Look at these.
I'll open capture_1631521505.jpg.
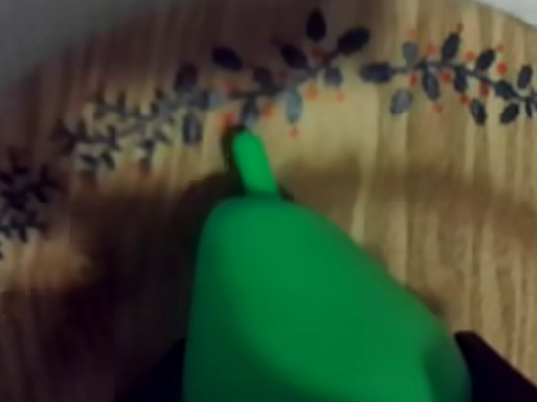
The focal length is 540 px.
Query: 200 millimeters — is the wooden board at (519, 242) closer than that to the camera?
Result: Yes.
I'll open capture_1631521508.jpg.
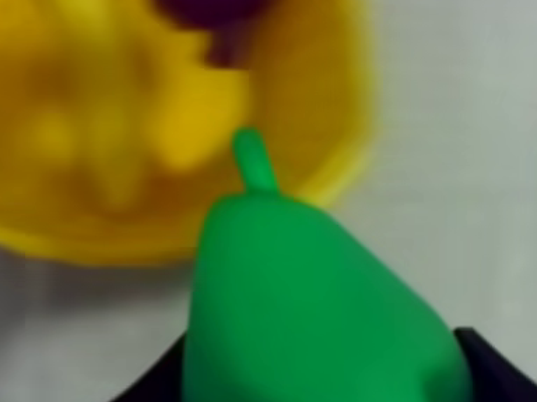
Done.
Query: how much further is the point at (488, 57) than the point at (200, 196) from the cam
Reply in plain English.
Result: Along the optical axis, the point at (488, 57) lies beyond the point at (200, 196) by 54 millimeters.
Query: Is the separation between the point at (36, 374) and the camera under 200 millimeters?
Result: No.
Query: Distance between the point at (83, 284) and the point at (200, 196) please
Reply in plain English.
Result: The vector from the point at (83, 284) to the point at (200, 196) has a length of 109 millimeters.
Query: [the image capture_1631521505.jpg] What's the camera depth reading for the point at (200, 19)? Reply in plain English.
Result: The depth at the point at (200, 19) is 123 millimeters.
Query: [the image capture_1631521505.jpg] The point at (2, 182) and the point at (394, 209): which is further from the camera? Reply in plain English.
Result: Depth comparison of the point at (2, 182) and the point at (394, 209): the farther is the point at (394, 209).
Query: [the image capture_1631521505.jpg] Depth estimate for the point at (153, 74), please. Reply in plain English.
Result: The camera is separated from the point at (153, 74) by 125 millimeters.
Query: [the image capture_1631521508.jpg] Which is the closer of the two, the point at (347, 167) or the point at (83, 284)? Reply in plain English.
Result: When the point at (347, 167) and the point at (83, 284) are compared by distance to the camera, the closer is the point at (347, 167).
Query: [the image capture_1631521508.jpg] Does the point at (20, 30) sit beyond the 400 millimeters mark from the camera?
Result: No.
